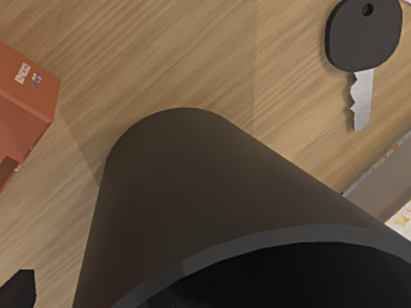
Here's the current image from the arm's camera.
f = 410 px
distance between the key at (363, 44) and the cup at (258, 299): 3.4 inches
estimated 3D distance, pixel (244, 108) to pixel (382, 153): 2.4 inches
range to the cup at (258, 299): 5.0 inches
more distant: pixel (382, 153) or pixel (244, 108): pixel (382, 153)
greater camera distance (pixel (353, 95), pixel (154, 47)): pixel (353, 95)
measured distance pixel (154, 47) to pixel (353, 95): 2.8 inches
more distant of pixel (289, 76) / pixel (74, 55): pixel (289, 76)
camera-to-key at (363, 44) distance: 5.4 inches
